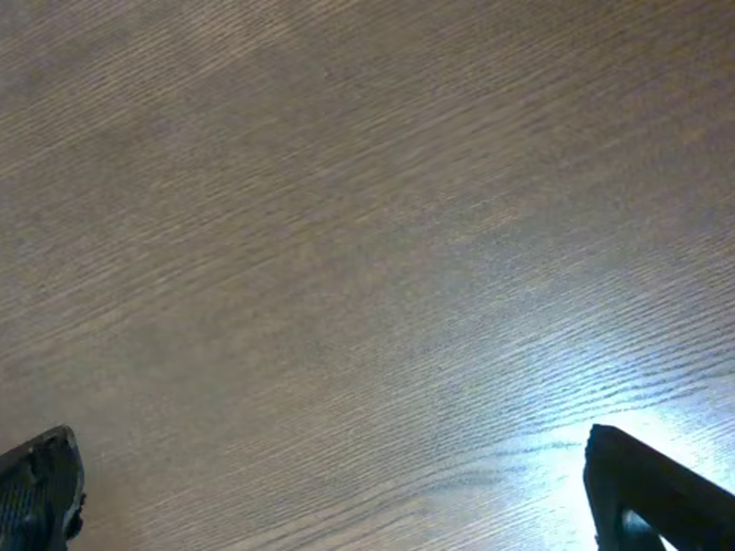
Operator: What's the z-distance of point (415, 254) from the camera?
Robot: ~0.276 m.
Operator: Find the distance between point (137, 189) and the camera.
Robot: ~0.261 m.
Operator: depth of point (245, 202)
Robot: ~0.266 m.
